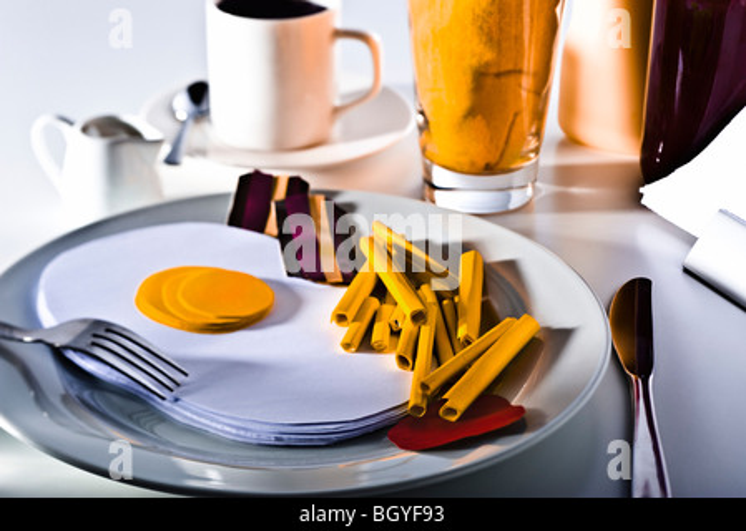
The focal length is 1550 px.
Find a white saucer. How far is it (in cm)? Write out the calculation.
Location: (338, 150)
Edges: (155, 126), (411, 130)
Size in pixels = sqrt((411 - 155)^2 + (130 - 126)^2) = 256 px
True size ≈ 15.3 cm
Distance from the camera = focal length * true size / size in pixels = 1550 * 15.3 / 256 = 92.6 cm
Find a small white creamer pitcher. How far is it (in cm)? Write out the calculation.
Location: (100, 163)
Edges: (32, 145), (158, 178)
Size in pixels = sqrt((158 - 32)^2 + (178 - 145)^2) = 130 px
True size ≈ 7.0 cm
Distance from the camera = focal length * true size / size in pixels = 1550 * 7.0 / 130 = 83.5 cm
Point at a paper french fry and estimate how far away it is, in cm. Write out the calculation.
Location: (422, 365)
Edges: (414, 415), (431, 311)
Size in pixels = sqrt((431 - 414)^2 + (415 - 311)^2) = 105 px
True size ≈ 4.6 cm
Distance from the camera = focal length * true size / size in pixels = 1550 * 4.6 / 105 = 67.9 cm
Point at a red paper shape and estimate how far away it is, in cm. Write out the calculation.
Location: (454, 430)
Edges: (389, 438), (524, 409)
Size in pixels = sqrt((524 - 389)^2 + (438 - 409)^2) = 138 px
True size ≈ 5.6 cm
Distance from the camera = focal length * true size / size in pixels = 1550 * 5.6 / 138 = 62.9 cm
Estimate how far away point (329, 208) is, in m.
0.80
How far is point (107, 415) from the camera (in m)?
0.64
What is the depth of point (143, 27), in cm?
114.0
